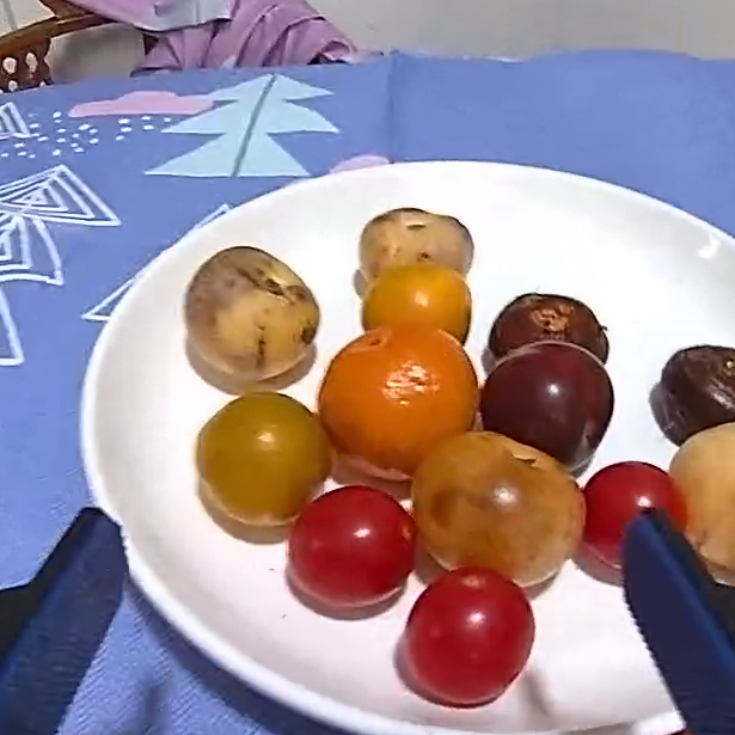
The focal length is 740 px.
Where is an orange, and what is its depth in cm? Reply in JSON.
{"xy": [398, 389], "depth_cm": 19.8}
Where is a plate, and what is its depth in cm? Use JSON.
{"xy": [657, 270], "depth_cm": 28.9}
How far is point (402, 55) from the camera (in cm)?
52.0
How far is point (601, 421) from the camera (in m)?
0.20
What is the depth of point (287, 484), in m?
0.19
